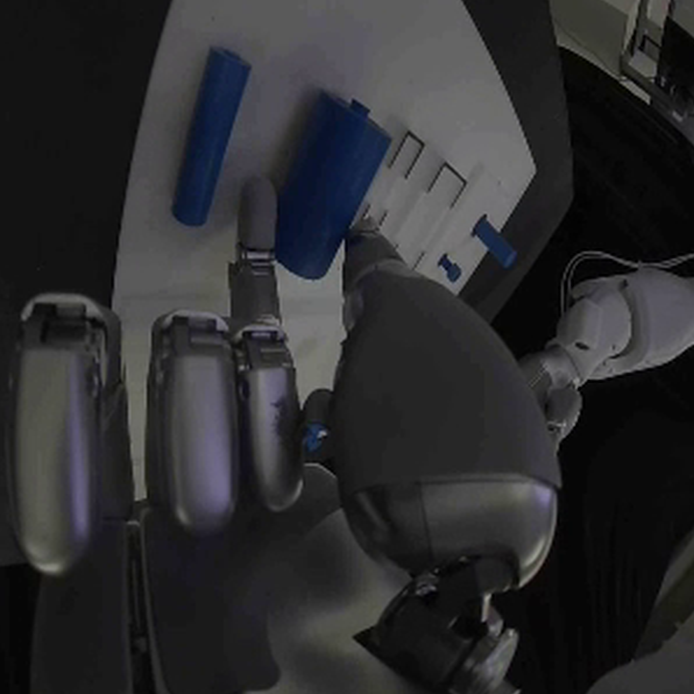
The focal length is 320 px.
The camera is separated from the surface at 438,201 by 19 centimetres.
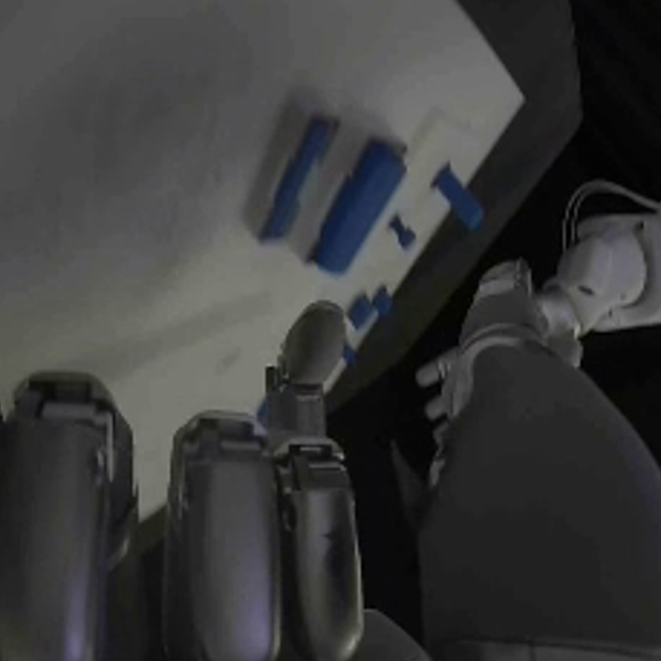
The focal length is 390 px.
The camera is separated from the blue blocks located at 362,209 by 20 centimetres.
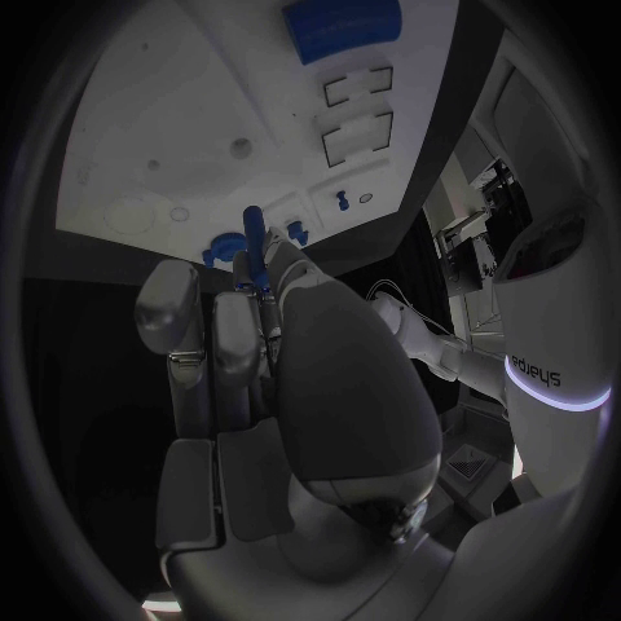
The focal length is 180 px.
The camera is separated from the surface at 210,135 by 9 centimetres.
